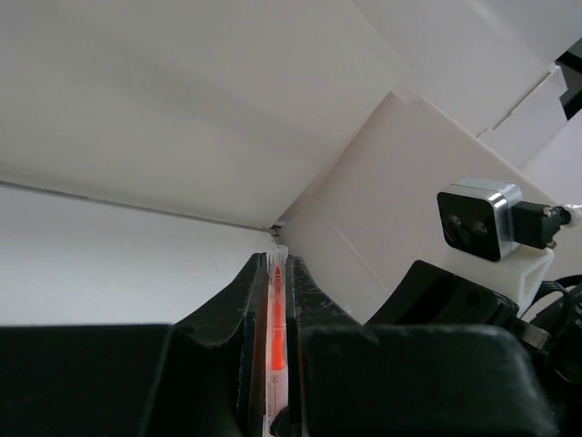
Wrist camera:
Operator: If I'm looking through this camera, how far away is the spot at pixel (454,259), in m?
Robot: 0.218 meters.
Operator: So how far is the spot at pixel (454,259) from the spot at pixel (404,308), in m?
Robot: 0.049 meters.
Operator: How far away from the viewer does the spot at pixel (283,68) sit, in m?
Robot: 0.674 meters.
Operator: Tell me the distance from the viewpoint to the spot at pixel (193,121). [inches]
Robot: 26.2 inches.
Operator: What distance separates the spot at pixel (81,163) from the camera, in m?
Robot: 0.621 meters.
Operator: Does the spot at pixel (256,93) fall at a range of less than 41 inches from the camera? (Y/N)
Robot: Y.
